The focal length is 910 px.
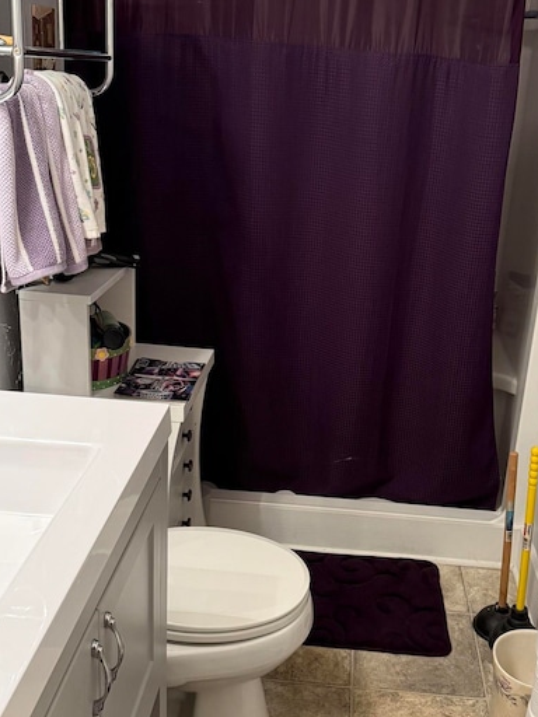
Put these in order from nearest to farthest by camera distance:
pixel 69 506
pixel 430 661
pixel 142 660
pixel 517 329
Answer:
1. pixel 69 506
2. pixel 142 660
3. pixel 430 661
4. pixel 517 329

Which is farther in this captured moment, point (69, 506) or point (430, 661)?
point (430, 661)

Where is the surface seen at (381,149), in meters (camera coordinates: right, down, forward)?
(0.29, -0.54, 2.35)

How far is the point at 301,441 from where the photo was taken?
2.66 meters

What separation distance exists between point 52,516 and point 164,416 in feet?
0.91

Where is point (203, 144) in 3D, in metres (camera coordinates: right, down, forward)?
(-0.17, -0.56, 2.40)

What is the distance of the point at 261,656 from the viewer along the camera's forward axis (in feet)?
5.77

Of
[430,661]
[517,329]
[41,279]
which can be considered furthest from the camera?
[517,329]

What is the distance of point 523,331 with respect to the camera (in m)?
2.66

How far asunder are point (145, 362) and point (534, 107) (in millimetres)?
1409

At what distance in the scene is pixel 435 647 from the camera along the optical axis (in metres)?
2.34

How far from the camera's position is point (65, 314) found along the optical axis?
201cm

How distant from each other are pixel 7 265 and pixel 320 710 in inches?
48.7

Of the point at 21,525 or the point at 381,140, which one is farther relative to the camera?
the point at 381,140

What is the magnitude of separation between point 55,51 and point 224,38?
601 mm

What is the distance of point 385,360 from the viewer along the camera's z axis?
254cm

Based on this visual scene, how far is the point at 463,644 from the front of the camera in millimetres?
2360

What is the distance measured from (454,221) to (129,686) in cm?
153

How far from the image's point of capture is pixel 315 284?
249 centimetres

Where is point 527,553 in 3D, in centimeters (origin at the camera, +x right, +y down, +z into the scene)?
(63, 48, 216)

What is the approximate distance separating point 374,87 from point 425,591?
1.39m

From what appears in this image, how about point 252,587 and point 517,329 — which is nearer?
point 252,587

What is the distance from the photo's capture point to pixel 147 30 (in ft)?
7.59
